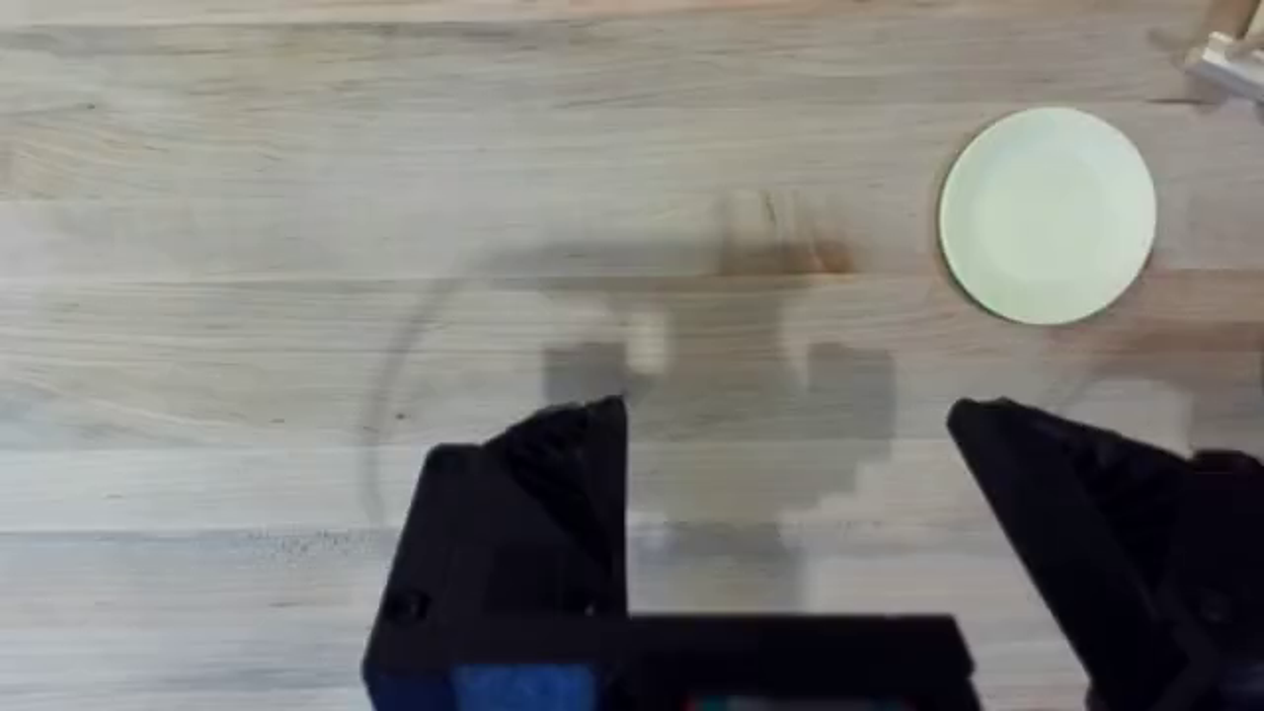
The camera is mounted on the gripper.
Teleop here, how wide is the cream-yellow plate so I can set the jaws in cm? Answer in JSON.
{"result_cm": 11.8}

